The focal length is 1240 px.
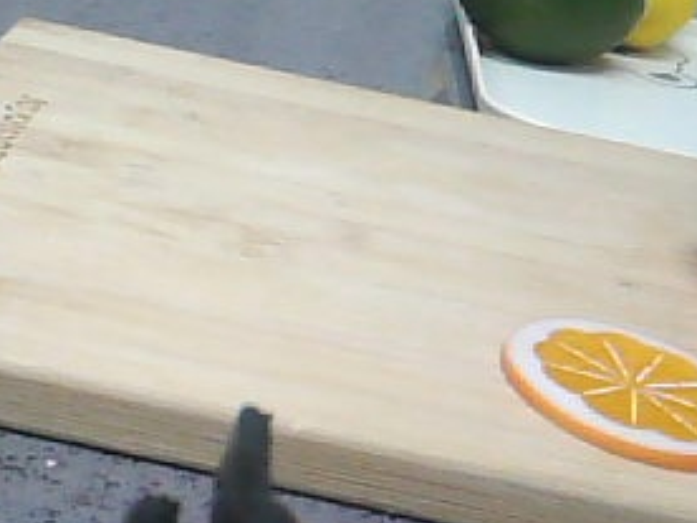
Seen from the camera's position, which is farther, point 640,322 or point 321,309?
point 640,322

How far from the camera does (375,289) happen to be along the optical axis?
1.029 ft

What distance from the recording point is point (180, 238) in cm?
31.5

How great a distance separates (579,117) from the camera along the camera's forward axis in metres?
0.549

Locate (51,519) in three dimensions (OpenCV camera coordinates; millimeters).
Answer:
(-56, 49, 228)

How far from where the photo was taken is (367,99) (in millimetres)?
455

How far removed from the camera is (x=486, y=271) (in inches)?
13.35

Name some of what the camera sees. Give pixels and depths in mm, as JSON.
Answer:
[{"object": "thin orange slice", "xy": [632, 390], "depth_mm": 286}]

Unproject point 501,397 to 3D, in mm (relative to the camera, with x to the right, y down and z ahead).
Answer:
(34, 30, 278)

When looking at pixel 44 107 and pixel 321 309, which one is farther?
pixel 44 107

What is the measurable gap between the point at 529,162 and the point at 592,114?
13.8 cm

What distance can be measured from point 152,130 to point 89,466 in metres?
0.159

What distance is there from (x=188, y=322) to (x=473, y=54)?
0.310 m

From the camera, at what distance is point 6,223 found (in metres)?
0.300

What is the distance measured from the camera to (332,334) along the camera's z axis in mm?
287

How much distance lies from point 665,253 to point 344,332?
0.133 metres

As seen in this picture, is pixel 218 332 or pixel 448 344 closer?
pixel 218 332

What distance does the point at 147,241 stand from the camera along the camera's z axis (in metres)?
0.310
